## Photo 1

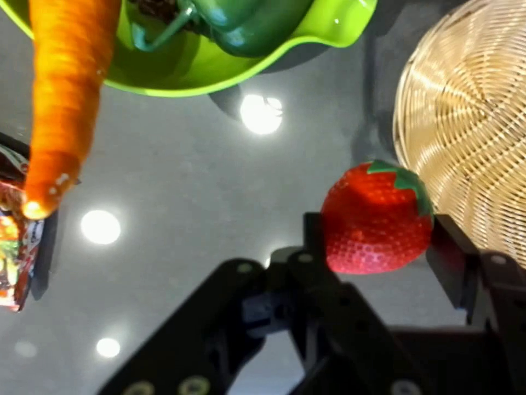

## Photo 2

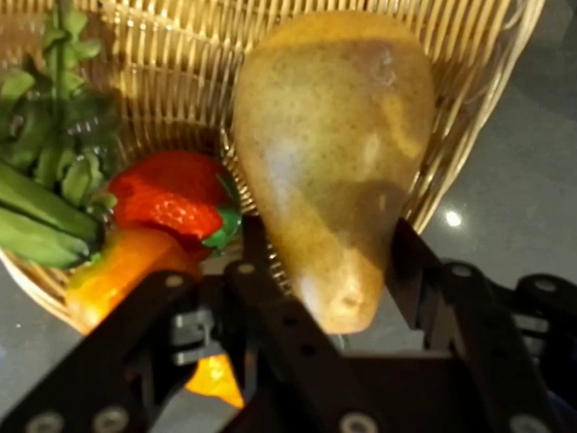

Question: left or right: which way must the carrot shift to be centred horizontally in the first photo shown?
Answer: Right

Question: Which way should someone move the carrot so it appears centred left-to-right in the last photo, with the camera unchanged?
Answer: Right

